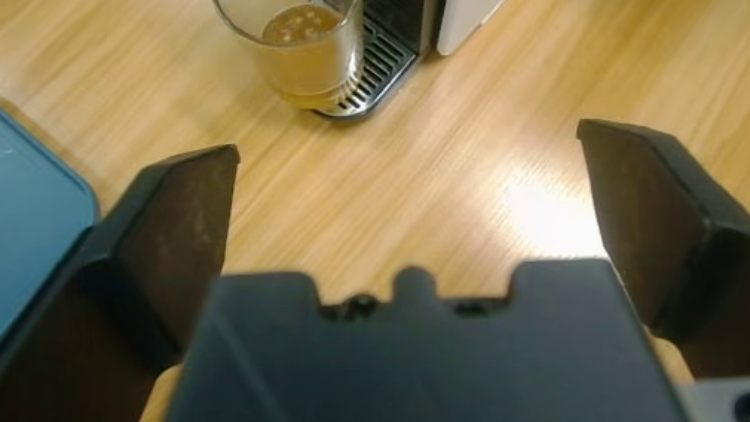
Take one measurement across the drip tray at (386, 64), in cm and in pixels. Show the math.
True size ~ 6.6 cm
Edges: (350, 119), (393, 36)
Size in pixels = sqrt((393 - 350)**2 + (119 - 36)**2) = 93 px
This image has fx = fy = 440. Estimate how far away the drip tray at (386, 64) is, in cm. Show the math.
Distance from the camera = focal length * true size / size in pixels = 440 * 6.6 / 93 = 31.2 cm
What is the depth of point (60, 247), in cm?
27.7
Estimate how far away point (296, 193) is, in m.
0.296
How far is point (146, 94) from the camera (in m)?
0.307
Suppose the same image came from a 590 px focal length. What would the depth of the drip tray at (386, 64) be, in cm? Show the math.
Distance from the camera = focal length * true size / size in pixels = 590 * 6.6 / 93 = 41.9 cm
